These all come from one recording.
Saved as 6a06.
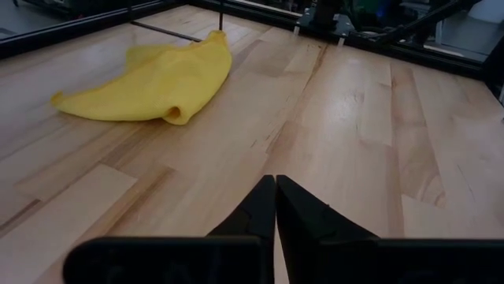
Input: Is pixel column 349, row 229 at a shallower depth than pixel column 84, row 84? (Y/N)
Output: Y
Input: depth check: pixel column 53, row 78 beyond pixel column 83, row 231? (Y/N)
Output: Y
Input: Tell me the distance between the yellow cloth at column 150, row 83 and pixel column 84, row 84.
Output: about 0.109 m
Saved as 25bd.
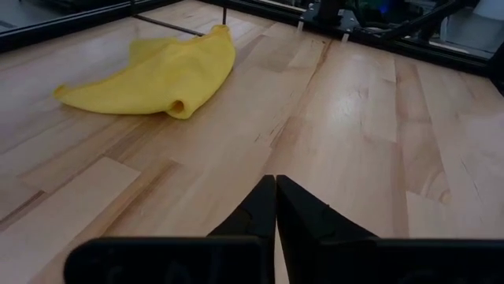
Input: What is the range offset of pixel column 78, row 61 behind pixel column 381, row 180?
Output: about 0.091 m
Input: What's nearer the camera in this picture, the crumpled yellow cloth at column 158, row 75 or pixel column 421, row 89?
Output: the crumpled yellow cloth at column 158, row 75
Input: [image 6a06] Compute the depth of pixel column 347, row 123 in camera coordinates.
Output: about 0.348 m
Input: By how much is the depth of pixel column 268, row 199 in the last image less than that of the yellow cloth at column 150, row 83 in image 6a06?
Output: 0.212 m
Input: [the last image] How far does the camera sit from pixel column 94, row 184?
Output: about 0.211 m
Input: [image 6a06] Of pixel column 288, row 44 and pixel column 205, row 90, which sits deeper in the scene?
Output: pixel column 288, row 44
